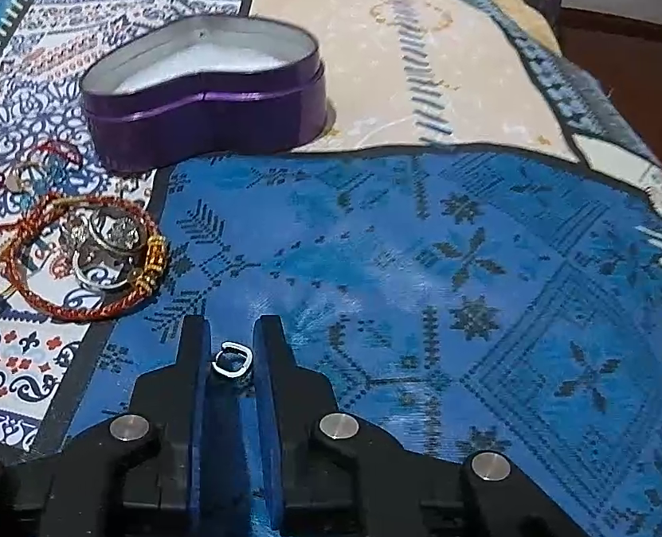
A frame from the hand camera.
Report the depth value at the surface at 24,26.
A: 10.6 inches B: 20.7 inches C: 14.8 inches
A
What depth would a depth sensor at the camera report for the surface at 383,357?
A: 2.5 inches B: 1.2 inches C: 4.9 inches D: 9.9 inches
C
Of the surface at 500,64 and the surface at 380,13, which one is farther from the camera?
A: the surface at 380,13 B: the surface at 500,64
A
depth from camera for the surface at 431,184
A: 13.8 inches B: 2.9 inches C: 30.0 inches D: 6.4 inches
D
